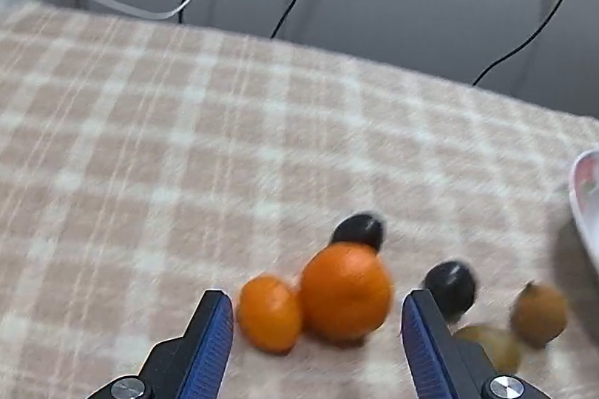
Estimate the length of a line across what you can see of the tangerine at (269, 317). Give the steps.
True span: about 3.0 cm
Endpoints: (269, 274), (269, 353)
Apparent span = 353 - 274 = 79 px
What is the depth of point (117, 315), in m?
0.155
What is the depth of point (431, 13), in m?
0.471
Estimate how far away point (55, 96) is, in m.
0.223
